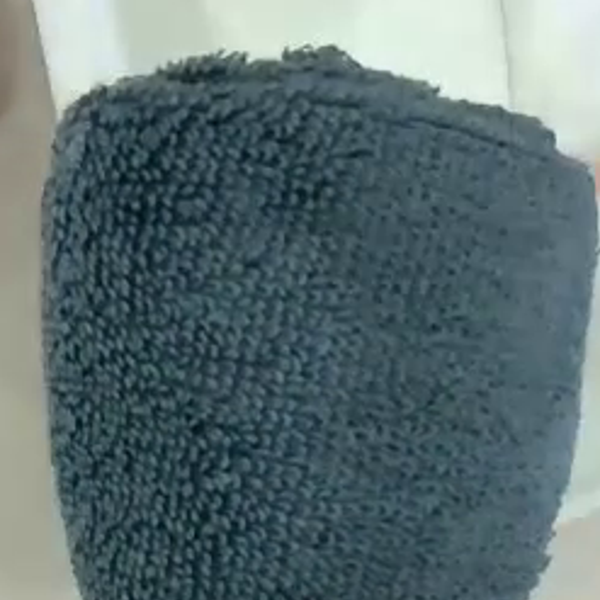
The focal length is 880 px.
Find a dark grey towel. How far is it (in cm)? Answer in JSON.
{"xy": [321, 428], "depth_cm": 9.1}
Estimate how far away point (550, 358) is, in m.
0.10
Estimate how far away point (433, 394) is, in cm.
9.3
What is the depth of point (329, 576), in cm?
9.5
